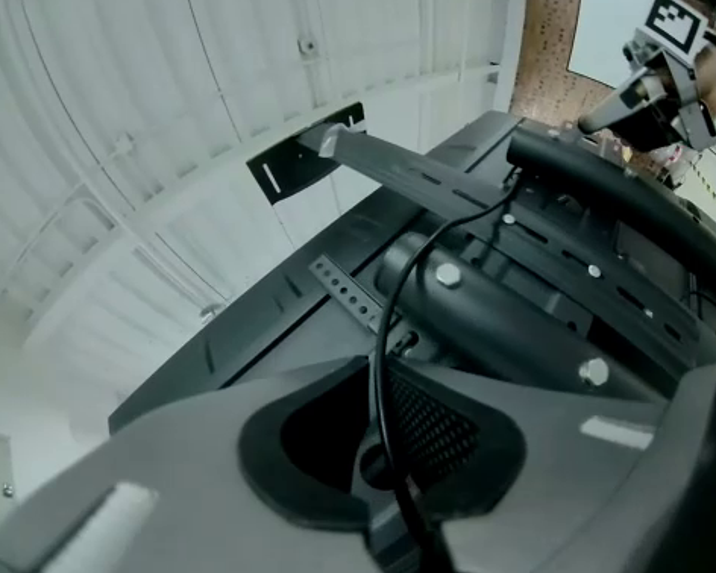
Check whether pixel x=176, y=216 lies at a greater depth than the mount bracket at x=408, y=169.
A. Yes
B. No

A. Yes

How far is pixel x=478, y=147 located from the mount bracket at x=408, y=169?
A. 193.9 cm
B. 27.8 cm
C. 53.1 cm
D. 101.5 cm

B. 27.8 cm

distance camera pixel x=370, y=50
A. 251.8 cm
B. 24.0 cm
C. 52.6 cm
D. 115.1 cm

D. 115.1 cm

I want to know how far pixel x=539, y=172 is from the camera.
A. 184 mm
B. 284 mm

A. 184 mm

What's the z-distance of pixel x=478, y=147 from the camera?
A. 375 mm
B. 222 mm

A. 375 mm

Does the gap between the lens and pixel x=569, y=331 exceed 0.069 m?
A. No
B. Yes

B. Yes

